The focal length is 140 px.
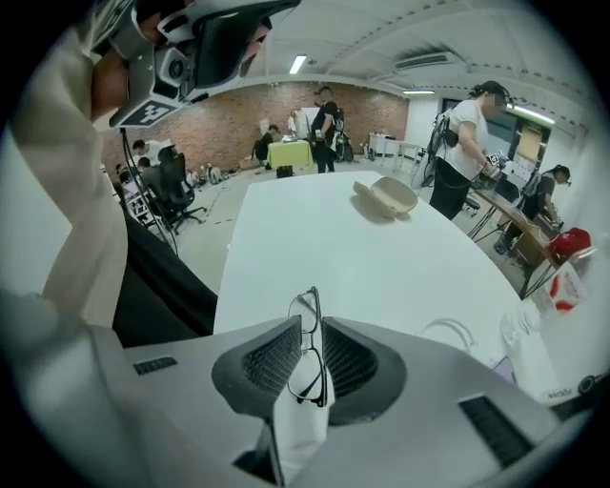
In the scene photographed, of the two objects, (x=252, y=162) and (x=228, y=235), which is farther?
(x=252, y=162)

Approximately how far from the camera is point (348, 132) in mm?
3984

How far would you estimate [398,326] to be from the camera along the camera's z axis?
0.543 ft

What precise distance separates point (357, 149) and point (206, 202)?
16.477 feet

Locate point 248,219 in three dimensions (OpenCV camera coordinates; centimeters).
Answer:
(-16.4, -7.4, 37.2)

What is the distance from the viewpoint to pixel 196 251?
4.827 ft

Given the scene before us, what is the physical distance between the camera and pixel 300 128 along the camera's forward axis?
3.343 meters

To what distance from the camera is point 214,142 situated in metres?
3.293

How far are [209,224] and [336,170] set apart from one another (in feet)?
9.736

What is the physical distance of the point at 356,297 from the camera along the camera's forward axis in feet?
0.670

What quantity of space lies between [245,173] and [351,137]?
3.701m

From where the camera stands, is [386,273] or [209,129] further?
[209,129]

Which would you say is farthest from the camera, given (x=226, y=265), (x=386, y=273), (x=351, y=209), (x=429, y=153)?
(x=429, y=153)

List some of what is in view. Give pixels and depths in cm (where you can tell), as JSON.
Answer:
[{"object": "glasses", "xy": [307, 349]}, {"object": "case", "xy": [385, 197]}, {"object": "table", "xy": [343, 257], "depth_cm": 26.2}]

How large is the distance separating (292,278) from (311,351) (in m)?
0.115

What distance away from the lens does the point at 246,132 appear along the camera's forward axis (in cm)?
340.0

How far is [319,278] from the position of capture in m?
0.233

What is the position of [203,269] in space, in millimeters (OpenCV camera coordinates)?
(-1076, 230, 1277)
